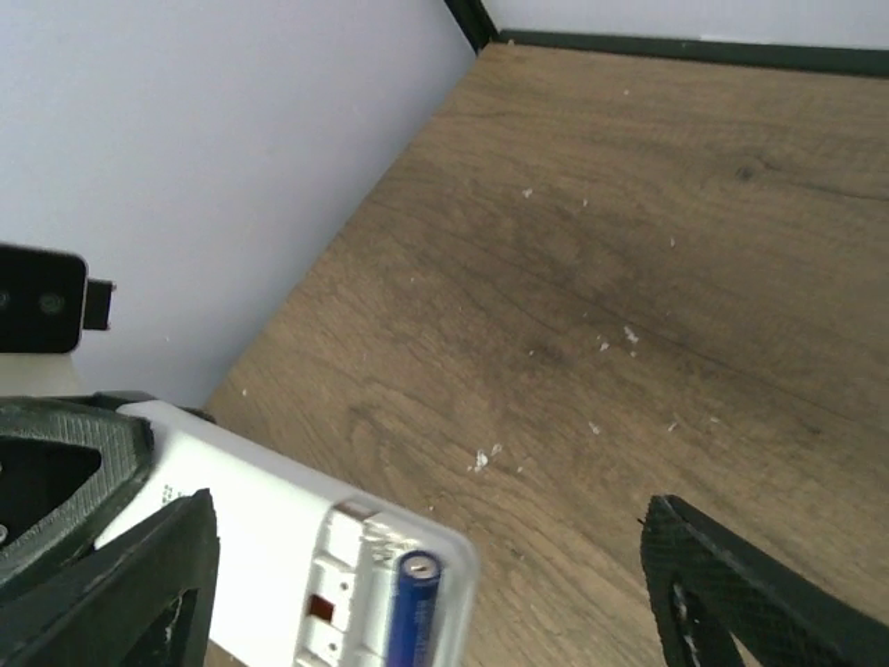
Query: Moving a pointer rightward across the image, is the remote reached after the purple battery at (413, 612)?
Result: No.
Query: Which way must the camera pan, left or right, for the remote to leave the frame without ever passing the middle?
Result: Right.
